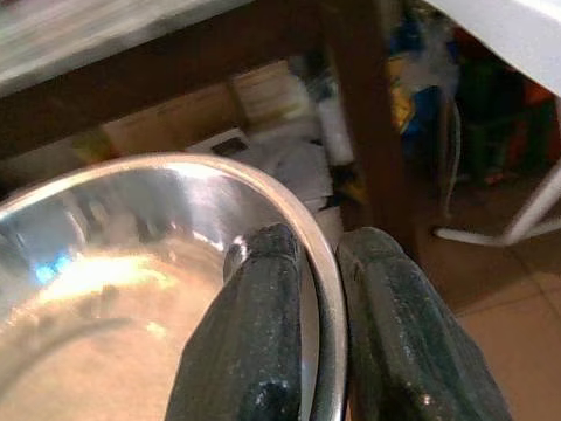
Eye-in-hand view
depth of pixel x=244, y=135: 1.06 m
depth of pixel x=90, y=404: 0.15 m
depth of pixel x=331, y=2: 0.50 m
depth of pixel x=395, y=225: 0.74 m
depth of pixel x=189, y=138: 1.08 m
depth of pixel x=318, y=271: 0.09 m
